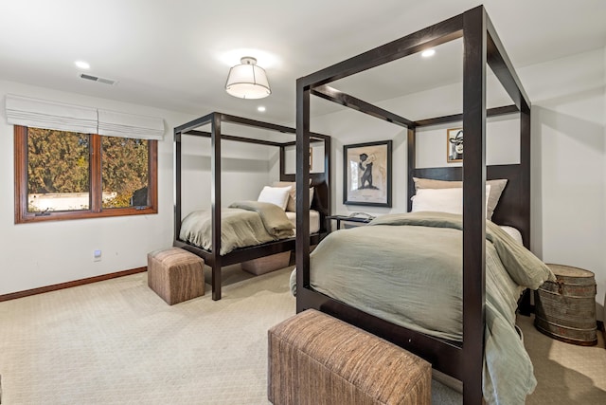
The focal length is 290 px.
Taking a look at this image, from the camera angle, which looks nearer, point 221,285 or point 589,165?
point 589,165

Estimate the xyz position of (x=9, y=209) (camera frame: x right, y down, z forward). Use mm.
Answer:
(-3212, 73, 3131)

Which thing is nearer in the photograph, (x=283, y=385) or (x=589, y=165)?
(x=283, y=385)

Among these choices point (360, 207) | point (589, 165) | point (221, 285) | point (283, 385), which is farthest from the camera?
point (360, 207)

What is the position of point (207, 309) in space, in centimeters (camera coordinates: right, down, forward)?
(-94, 105, 281)

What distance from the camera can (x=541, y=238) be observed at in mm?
2723

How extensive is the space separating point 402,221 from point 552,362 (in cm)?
136

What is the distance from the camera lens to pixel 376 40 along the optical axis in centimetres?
227

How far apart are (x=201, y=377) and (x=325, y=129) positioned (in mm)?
3738

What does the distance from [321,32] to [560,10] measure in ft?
5.17

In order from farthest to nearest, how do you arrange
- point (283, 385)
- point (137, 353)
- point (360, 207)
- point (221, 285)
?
1. point (360, 207)
2. point (221, 285)
3. point (137, 353)
4. point (283, 385)

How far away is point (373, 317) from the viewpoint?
161 centimetres

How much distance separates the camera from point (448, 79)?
3.10 m

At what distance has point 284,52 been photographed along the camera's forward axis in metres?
2.46

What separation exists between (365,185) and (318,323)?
2.75m

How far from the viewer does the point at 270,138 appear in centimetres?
552

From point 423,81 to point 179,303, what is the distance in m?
3.54

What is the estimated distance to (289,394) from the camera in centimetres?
149

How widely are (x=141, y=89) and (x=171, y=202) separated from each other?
1.66 meters

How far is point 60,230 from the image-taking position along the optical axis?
11.2 feet

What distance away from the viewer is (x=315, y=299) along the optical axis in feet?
6.28

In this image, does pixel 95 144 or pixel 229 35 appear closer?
pixel 229 35

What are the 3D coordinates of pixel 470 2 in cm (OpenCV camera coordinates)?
(104, -125, 178)
